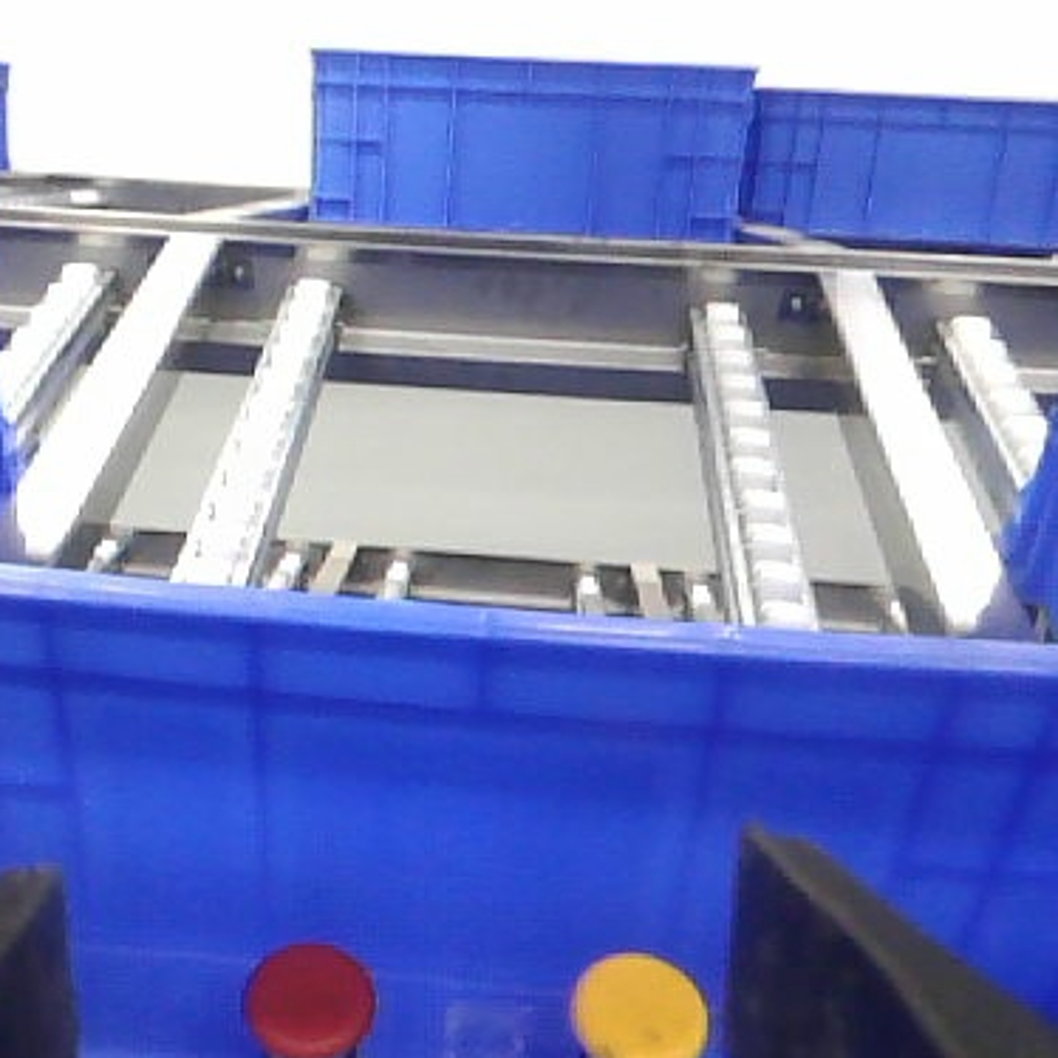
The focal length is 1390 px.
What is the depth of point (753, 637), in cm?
40.8
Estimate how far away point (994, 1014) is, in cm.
8.5
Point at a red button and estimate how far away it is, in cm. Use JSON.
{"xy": [306, 1002], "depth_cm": 40.5}
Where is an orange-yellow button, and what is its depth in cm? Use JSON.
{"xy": [640, 1008], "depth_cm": 40.1}
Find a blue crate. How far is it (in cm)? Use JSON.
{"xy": [513, 145], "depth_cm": 137.4}
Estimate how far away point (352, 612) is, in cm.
41.4
